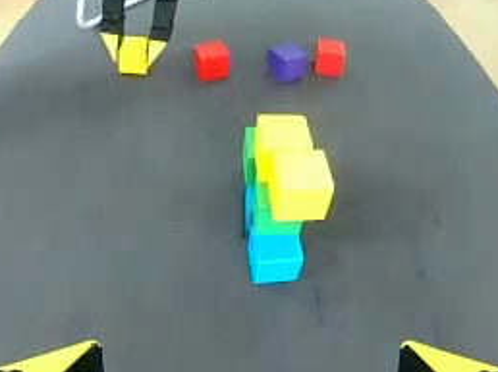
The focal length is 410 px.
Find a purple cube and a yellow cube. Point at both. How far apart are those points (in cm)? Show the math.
Purple cube: at (284, 60), depth ≈ 40.1 cm
Yellow cube: at (302, 182), depth ≈ 21.7 cm
Gap across the image ≈ 13.6 cm
Depth gap = 40.1 − 21.7 = 18.4 cm
Distance = √(gap across the image² + depth gap²) = √(13.6² + 18.4²) = 22.9 cm
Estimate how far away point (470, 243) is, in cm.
30.8
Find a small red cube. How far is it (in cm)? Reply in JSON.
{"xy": [211, 54], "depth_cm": 39.7}
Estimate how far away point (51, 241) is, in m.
0.278
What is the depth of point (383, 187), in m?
0.338
